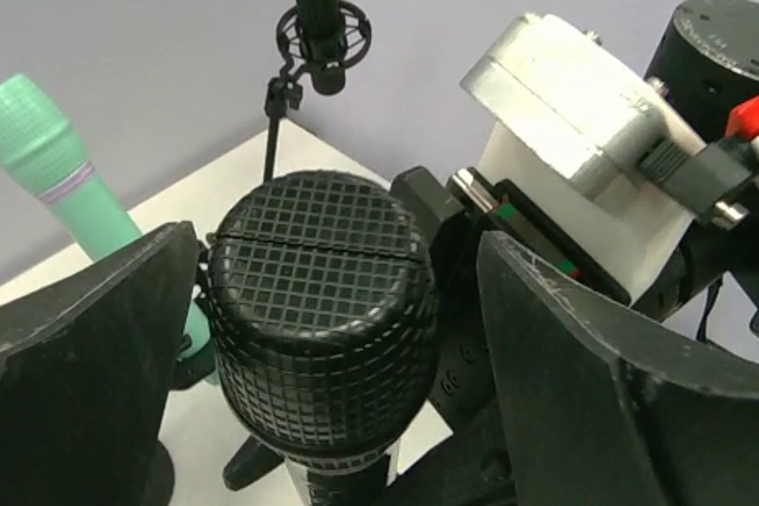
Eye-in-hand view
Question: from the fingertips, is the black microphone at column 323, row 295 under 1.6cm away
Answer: no

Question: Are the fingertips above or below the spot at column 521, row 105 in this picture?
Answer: below

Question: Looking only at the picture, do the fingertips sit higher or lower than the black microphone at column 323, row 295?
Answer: higher

